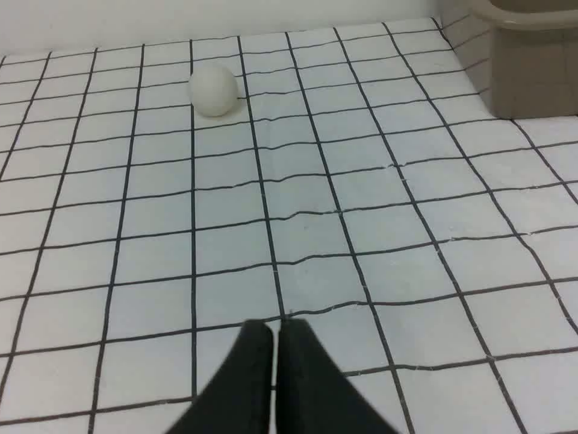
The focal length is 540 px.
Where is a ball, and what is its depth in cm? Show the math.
Pixel: (214, 90)
Opposite edges: (205, 64), (223, 115)
Size in the image = √((223 − 205)² + (115 − 64)²) = 54 px
True size ≈ 4.2 cm
Distance = focal length × true size ÷ size in the image = 540 × 4.2 ÷ 54 = 42.0 cm
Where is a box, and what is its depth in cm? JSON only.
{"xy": [556, 79], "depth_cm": 36.2}
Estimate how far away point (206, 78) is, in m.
0.423
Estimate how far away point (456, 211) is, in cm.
33.8
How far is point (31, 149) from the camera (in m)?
0.420
